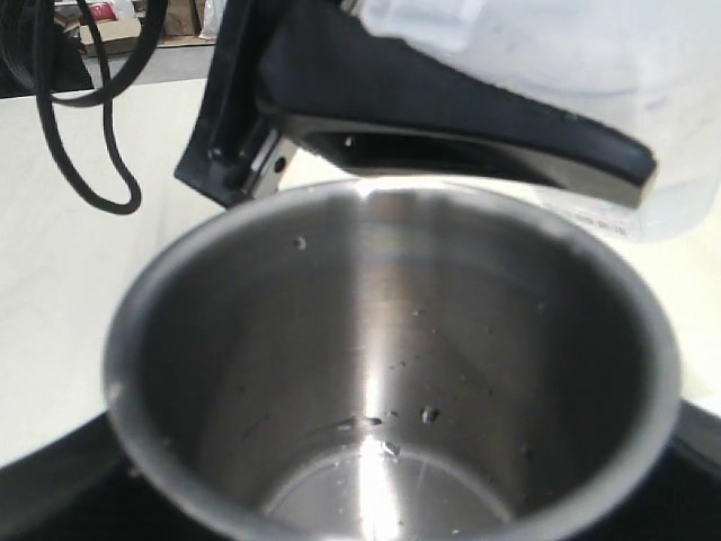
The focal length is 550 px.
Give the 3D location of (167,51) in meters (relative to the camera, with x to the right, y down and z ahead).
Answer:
(-1.183, -1.208, 3.447)

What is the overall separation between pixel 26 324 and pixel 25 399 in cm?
5.2

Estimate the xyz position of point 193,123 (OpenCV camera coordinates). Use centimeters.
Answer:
(-14.1, -10.5, 47.3)

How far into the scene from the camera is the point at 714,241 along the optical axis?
313mm

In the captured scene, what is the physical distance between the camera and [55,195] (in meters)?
0.386

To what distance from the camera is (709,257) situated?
0.992 feet

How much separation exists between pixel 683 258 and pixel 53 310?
334 mm

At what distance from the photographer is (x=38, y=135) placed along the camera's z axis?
46.5cm

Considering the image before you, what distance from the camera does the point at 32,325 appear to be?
0.282 m

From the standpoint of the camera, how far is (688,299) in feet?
0.907

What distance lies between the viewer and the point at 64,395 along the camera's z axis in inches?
9.65

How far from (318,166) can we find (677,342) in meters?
0.251

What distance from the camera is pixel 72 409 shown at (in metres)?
0.239

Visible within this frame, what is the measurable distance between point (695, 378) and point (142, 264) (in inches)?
11.08

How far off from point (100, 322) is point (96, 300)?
0.019 meters

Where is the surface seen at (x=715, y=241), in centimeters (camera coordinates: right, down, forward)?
(19.9, -0.3, 31.3)

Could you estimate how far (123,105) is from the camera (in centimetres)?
51.0
